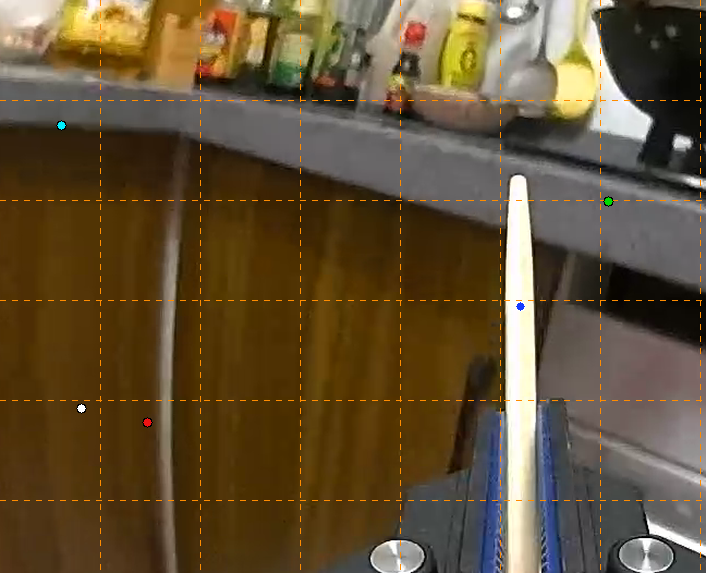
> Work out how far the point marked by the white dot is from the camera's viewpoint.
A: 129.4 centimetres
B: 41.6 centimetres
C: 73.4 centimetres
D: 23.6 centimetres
C
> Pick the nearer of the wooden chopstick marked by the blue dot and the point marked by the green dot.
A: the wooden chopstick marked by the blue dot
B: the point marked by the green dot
A
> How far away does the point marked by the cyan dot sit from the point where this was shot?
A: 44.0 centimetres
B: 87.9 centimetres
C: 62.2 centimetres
C
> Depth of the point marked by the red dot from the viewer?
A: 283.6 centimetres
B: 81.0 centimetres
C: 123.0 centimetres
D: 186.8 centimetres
B
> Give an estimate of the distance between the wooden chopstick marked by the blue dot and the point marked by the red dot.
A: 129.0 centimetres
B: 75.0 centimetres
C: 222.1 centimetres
B
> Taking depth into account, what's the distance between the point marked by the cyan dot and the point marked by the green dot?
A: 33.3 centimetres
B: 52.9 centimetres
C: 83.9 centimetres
B
